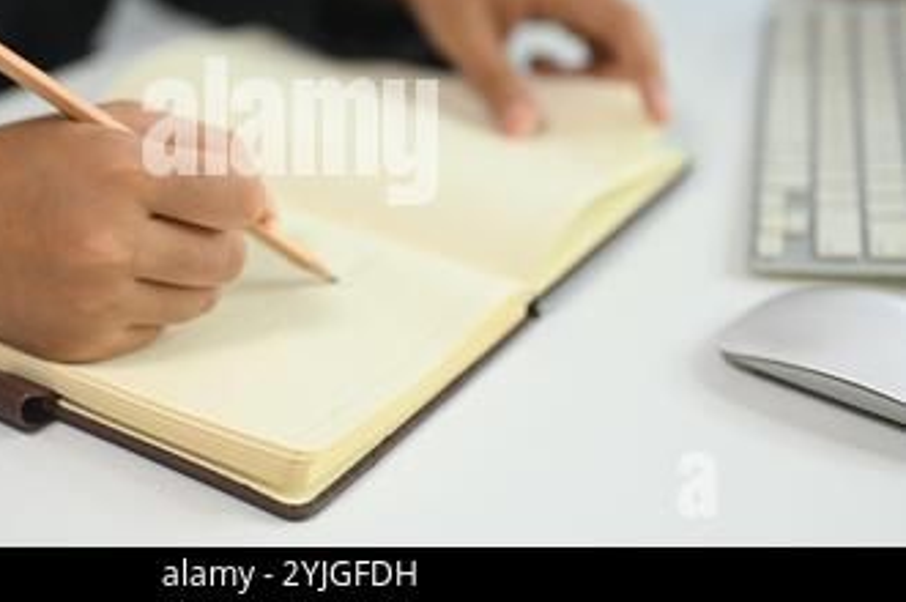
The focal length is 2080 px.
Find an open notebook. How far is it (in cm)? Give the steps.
Location: (387, 299)
Opposite edges: (69, 420), (655, 129)
Span in pixels = √((655 − 69)² + (420 − 129)²) = 654 px
True span ≈ 25.3 cm
Distance from the camera = focal length × true span / span in pixels = 2080 × 25.3 / 654 = 80.5 cm
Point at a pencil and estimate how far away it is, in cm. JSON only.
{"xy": [64, 102], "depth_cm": 76.5}
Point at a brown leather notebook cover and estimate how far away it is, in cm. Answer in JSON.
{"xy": [50, 409], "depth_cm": 76.7}
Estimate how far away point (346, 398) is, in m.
0.748
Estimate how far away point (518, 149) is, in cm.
93.1
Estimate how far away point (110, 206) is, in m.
0.756
